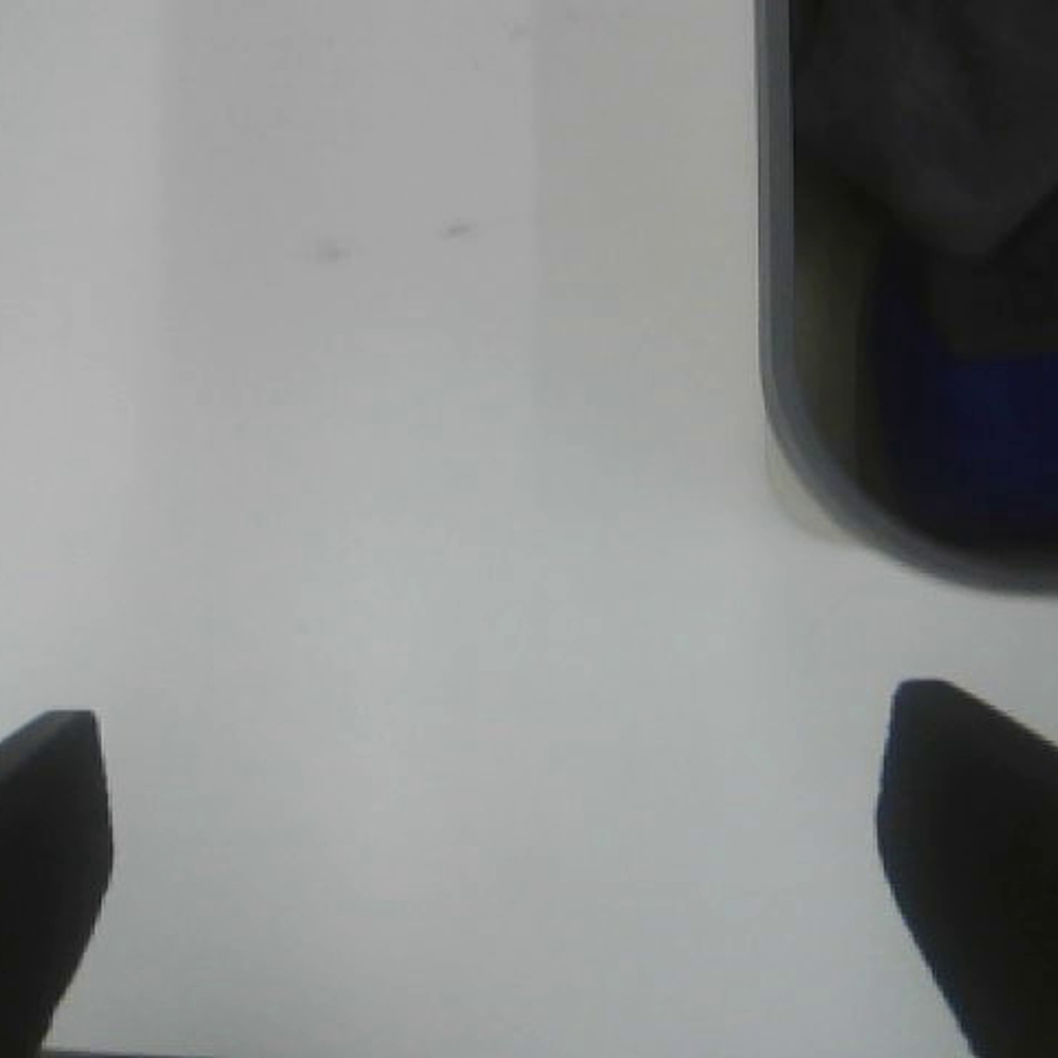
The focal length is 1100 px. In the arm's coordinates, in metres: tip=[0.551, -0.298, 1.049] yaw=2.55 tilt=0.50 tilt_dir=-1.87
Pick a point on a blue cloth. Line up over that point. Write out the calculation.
Blue cloth: at (1032, 417)
Where the gripper would land: (582, 662)
Offset right in the image ≈ 0.157 m
Offset up in the image ≈ 0.087 m
Image right, in the arm's axes = (cos(yaw), sin(yaw)) = (cos(2.55), sin(2.55)) = (-0.830, 0.558)
Image up, in the arm's axes = (-sin(yaw), cos(yaw)) = (-0.558, -0.830)
Move = offset right × image right + offset up × image up = 0.157 × (-0.830, 0.558) + 0.087 × (-0.558, -0.830) = (-0.179, 0.015) m
New position = tip + move = (0.551, -0.298) + (-0.179, 0.015) = (0.372, -0.283) m
Length of the move = √((-0.179)² + 0.015²) = 0.180 m
Already lined up (within 0.02 m)? 0.180 ≥ 0.02, so no
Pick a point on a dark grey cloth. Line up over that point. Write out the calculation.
Dark grey cloth: at (973, 111)
Where the gripper would land: (582, 662)
Offset right in the image ≈ 0.135 m
Offset up in the image ≈ 0.191 m
Image right, in the arm's axes = (cos(yaw), sin(yaw)) = (cos(2.55), sin(2.55)) = (-0.830, 0.558)
Image up, in the arm's axes = (-sin(yaw), cos(yaw)) = (-0.558, -0.830)
Move = offset right × image right + offset up × image up = 0.135 × (-0.830, 0.558) + 0.191 × (-0.558, -0.830) = (-0.219, -0.083) m
New position = tip + move = (0.551, -0.298) + (-0.219, -0.083) = (0.332, -0.381) m
Length of the move = √((-0.219)² + (-0.083)²) = 0.234 m
Already lined up (within 0.02 m)? 0.234 ≥ 0.02, so no
